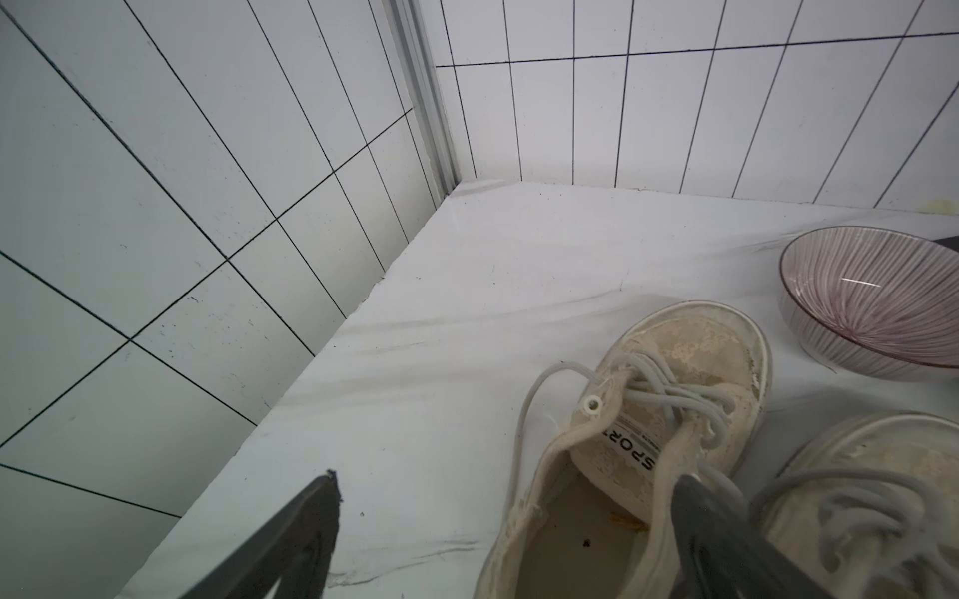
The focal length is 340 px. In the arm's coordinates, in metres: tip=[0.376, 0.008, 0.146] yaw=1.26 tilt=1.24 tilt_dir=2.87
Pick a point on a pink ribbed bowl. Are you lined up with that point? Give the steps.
Pink ribbed bowl: pixel (872, 305)
Where the gripper would land if lowered vertically: (512, 539)
Gap right in the image ≈ 0.254 m
Gap up in the image ≈ 0.130 m
Image right, in the arm's axes = (cos(yaw), sin(yaw)) = (cos(1.26), sin(1.26)) = (0.306, 0.952)
Image up, in the arm's axes = (-sin(yaw), cos(yaw)) = (-0.952, 0.306)
Move = gap right × image right + gap up × image up = 0.254 × (0.306, 0.952) + 0.130 × (-0.952, 0.306) = (-0.046, 0.282) m
Target = tip + move = (0.376, 0.008) + (-0.046, 0.282) = (0.330, 0.290) m
Distance to move = √((-0.046)² + 0.282²) = 0.286 m
Lined up (within 0.02 m)? 0.286 ≥ 0.02, so no
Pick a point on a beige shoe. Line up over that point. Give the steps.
Beige shoe: pixel (675, 395)
Where the gripper would land if lowered vertically: (512, 539)
Gap right in the image ≈ 0.080 m
Gap up in the image ≈ 0.051 m
Image right, in the arm's axes = (cos(yaw), sin(yaw)) = (cos(1.26), sin(1.26)) = (0.306, 0.952)
Image up, in the arm's axes = (-sin(yaw), cos(yaw)) = (-0.952, 0.306)
Move = gap right × image right + gap up × image up = 0.080 × (0.306, 0.952) + 0.051 × (-0.952, 0.306) = (-0.024, 0.092) m
Target = tip + move = (0.376, 0.008) + (-0.024, 0.092) = (0.352, 0.100) m
Distance to move = √((-0.024)² + 0.092²) = 0.095 m
Already lined up (within 0.02 m)? 0.095 ≥ 0.02, so no
